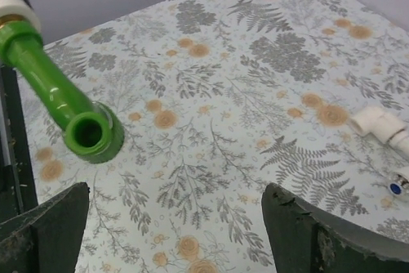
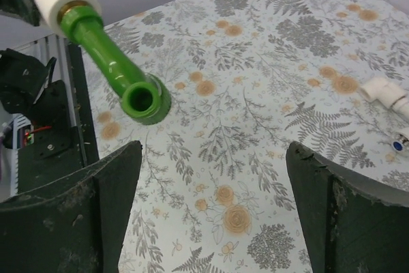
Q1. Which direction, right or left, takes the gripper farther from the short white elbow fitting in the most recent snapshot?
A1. left

